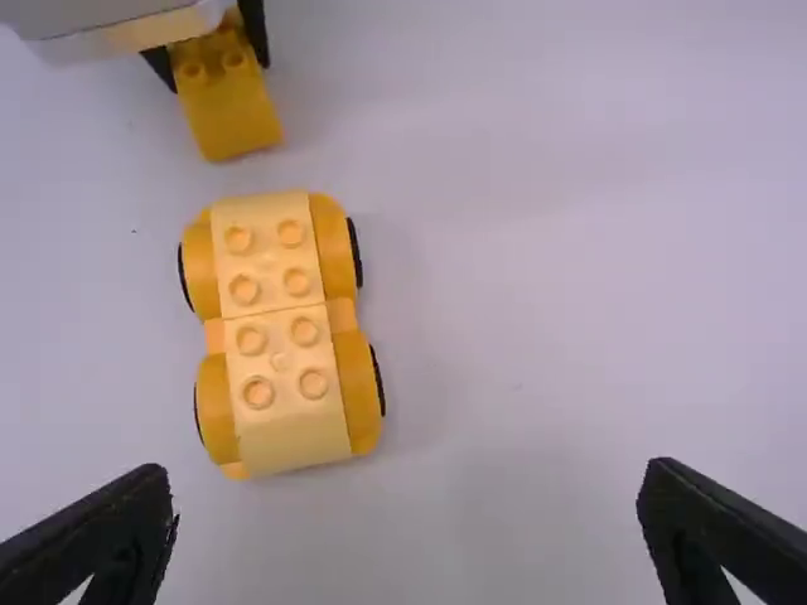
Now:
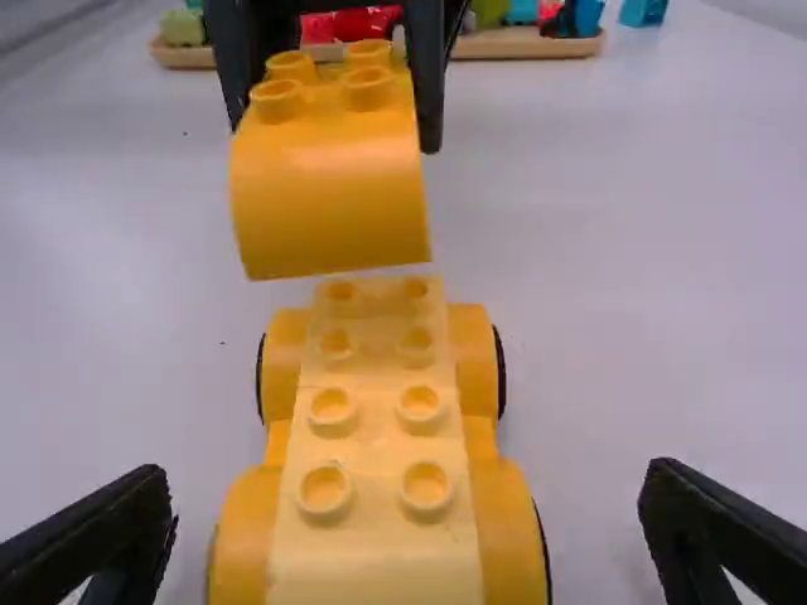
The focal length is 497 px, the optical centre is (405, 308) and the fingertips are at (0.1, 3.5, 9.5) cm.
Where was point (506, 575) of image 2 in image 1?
[358, 402]
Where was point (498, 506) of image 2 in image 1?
[352, 359]
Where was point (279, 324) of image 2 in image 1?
[190, 238]
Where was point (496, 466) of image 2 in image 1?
[353, 334]
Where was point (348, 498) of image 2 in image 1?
[270, 396]
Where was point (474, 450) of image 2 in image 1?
[340, 330]
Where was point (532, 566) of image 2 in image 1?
[370, 390]
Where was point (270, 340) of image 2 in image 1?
[186, 251]
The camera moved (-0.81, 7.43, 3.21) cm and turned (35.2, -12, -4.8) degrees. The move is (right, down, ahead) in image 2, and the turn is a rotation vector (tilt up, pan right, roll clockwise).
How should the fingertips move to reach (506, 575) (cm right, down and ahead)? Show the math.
Match in image 1: (358, 402)
Lens distortion: small
Without the rotation = (358, 402) rotated by (-35.2, 12, 4.8) degrees = (441, 820)
Parallax in y = 820 - 575 = 245 px
Pixels from centre = 820 - 308 = 512 px
Depth = (focal length · move down - pixels from centre · move ahead) / parallax = (497 · 7.43 - 512 · 3.21) / 245 = (3692.71 - 1643.52) / 245 = 2049.19 / 245 = 8.4 cm
Right of the camera = (x - centre x) · depth / focal length = (506 - 405) · 8.4 / 497 = 1.7 cm
Down from the camera = (y - centre y) · depth / focal length = (575 - 308) · 8.4 / 497 = 4.5 cm
From the fingertips = (right, down, depth) - fingertips = (1.7, 4.5, 8.4) - (0.1, 3.5, 9.5) = (1.6, 1.0, -1.1) cm
Between the fingers? yes
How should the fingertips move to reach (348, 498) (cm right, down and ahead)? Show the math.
Match in image 1: (270, 396)
Lens distortion: small
Without the rotation = (270, 396) rotated by (-35.2, 12, 4.8) degrees = (326, 781)
Parallax in y = 781 - 498 = 283 px
Pixels from centre = 781 - 308 = 473 px
Depth = (focal length · move down - pixels from centre · move ahead) / parallax = (497 · 7.43 - 473 · 3.21) / 283 = (3692.71 - 1518.33) / 283 = 2174.38 / 283 = 7.7 cm
Right of the camera = (x - centre x) · depth / focal length = (348 - 405) · 7.7 / 497 = -0.9 cm
Down from the camera = (y - centre y) · depth / focal length = (498 - 308) · 7.7 / 497 = 2.9 cm
From the fingertips = (right, down, depth) - fingertips = (-0.9, 2.9, 7.7) - (0.1, 3.5, 9.5) = (-1.0, -0.6, -1.8) cm
Between the fingers? maybe
